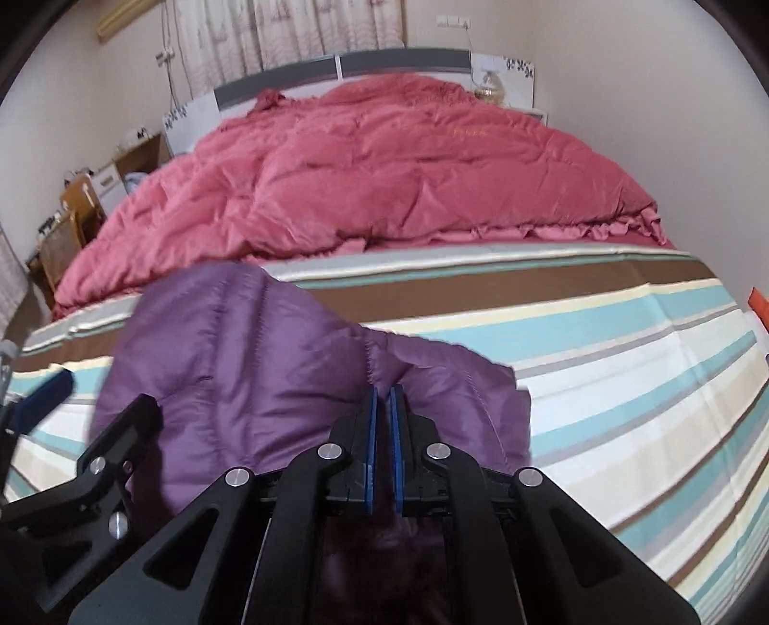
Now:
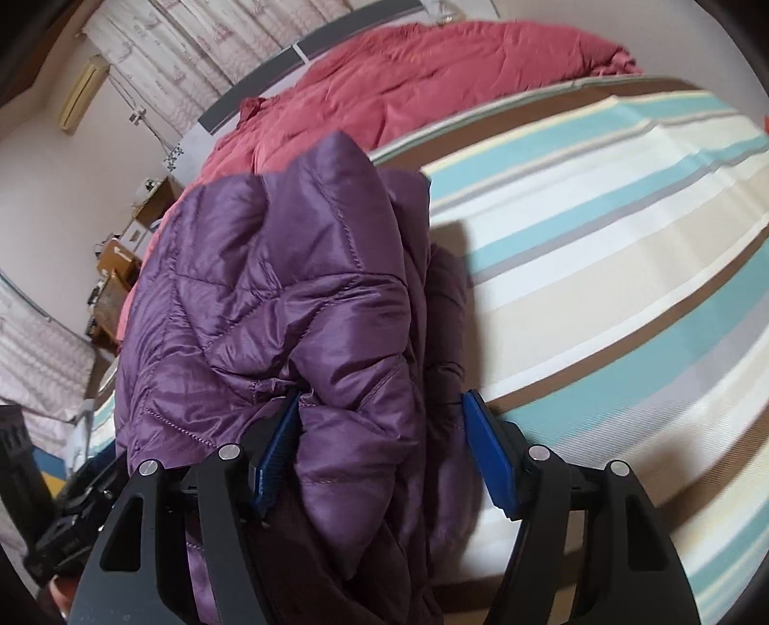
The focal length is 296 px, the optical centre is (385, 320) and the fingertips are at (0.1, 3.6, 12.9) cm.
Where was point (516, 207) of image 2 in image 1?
[557, 401]
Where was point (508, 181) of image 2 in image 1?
[552, 369]
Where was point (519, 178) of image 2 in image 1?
[561, 367]
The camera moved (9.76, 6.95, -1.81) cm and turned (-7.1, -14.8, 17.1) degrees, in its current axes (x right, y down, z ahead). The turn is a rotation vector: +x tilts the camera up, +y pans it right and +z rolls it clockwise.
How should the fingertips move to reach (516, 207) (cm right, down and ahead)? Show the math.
Match in image 1: (557, 401)
Lens distortion: too large to triangulate
Depth by eye ≈ 17.6 cm
Right of the camera ≈ 8.8 cm
Down from the camera ≈ -7.7 cm
From the fingertips = (right, down, depth) − fingertips = (8.8, -7.7, 17.6) − (0.1, 3.6, 12.9) = (8.7, -11.3, 4.7) cm
Between the fingers? no
